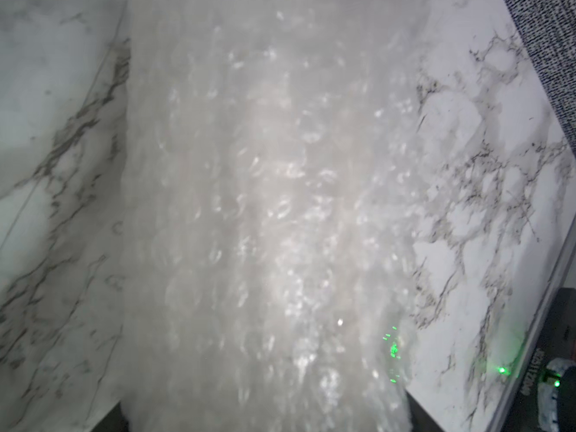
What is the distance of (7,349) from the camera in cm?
9.0

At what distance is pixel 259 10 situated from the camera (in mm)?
65

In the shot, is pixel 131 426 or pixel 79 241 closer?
pixel 131 426

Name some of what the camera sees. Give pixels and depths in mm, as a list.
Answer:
- roll (265,225): 60 mm

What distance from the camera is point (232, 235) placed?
59 mm

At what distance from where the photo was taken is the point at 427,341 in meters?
0.21

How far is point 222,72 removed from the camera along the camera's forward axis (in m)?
0.06

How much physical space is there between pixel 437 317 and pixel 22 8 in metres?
0.27

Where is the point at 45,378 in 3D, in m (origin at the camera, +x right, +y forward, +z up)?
(-0.090, 0.095, -0.056)

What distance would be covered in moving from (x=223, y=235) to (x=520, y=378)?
0.32 meters

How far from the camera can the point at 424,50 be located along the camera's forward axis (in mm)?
241

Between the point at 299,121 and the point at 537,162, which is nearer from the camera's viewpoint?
the point at 299,121

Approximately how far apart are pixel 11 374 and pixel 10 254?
0.04 m

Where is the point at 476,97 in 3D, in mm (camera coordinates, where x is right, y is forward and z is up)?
(157, 274, 93)

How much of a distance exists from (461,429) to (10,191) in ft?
0.98

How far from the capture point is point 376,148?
0.230ft

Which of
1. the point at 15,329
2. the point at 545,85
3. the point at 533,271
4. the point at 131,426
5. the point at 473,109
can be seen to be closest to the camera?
the point at 131,426

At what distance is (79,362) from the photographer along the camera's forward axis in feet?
0.33
